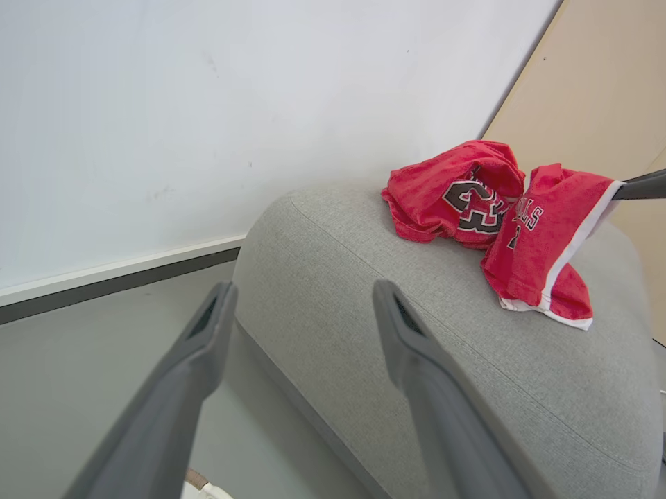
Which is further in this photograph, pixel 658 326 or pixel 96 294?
pixel 658 326

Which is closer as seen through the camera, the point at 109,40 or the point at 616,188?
the point at 616,188

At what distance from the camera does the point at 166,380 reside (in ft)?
0.223

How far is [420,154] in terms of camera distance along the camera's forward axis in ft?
4.224

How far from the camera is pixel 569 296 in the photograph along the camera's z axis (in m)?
0.417

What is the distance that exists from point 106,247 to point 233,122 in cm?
32.1

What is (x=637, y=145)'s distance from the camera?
3.725 ft

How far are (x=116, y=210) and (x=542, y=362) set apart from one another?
2.069 feet

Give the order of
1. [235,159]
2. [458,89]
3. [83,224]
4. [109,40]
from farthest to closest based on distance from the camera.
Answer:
1. [458,89]
2. [235,159]
3. [83,224]
4. [109,40]

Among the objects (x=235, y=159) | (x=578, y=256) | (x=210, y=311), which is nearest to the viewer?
(x=210, y=311)

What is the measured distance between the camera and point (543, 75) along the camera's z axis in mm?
1262

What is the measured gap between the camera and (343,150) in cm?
92.4

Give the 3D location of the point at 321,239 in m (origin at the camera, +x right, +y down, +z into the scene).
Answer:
(-0.015, -0.013, 0.446)

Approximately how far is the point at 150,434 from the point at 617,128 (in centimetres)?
151.1

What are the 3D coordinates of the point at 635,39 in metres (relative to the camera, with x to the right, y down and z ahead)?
(0.918, -0.639, 1.084)

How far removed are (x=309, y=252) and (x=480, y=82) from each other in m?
1.187

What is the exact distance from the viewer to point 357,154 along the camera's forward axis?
3.238 ft

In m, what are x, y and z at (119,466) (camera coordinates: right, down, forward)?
(-0.035, 0.036, 0.050)

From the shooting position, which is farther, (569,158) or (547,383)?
(569,158)

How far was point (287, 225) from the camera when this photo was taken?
1.543 feet

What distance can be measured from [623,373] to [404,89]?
32.12 inches

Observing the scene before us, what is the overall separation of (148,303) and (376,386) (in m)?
0.486

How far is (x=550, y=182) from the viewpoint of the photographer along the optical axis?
1.323ft
